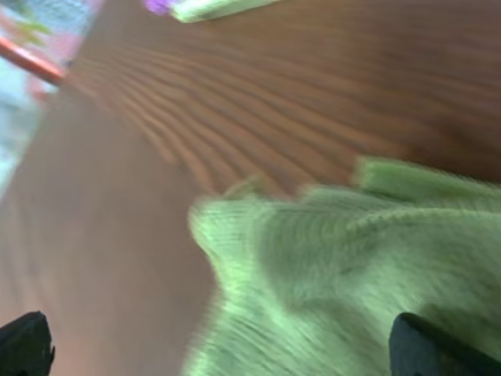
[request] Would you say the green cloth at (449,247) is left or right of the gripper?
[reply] right
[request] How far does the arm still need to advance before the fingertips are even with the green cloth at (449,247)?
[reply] 1.9 cm
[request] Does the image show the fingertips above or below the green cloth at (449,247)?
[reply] below
